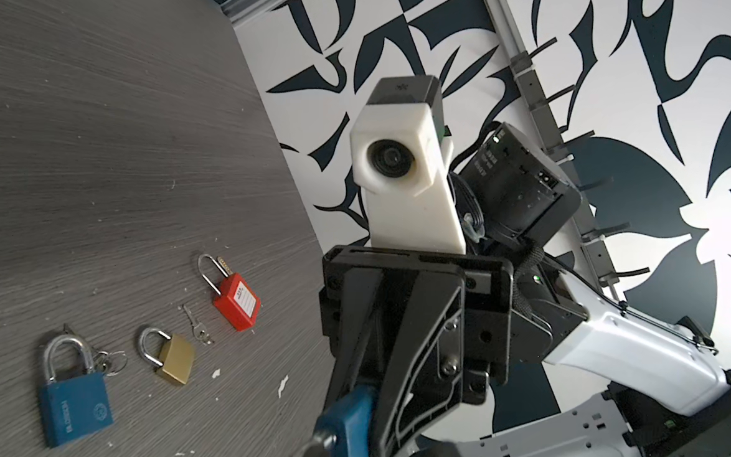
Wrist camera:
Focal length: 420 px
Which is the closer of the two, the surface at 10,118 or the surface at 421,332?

the surface at 421,332

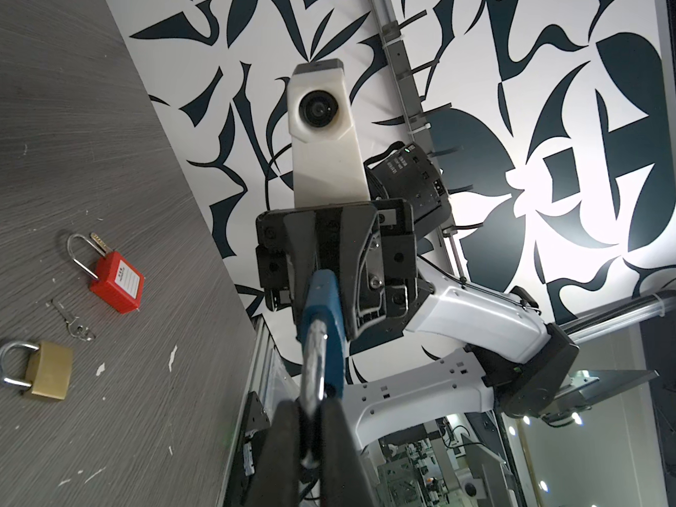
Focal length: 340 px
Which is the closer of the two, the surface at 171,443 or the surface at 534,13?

the surface at 171,443

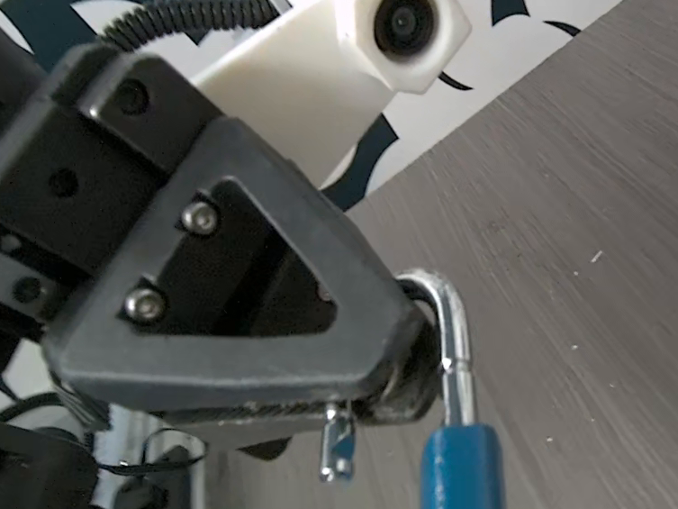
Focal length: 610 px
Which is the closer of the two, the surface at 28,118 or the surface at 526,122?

the surface at 28,118

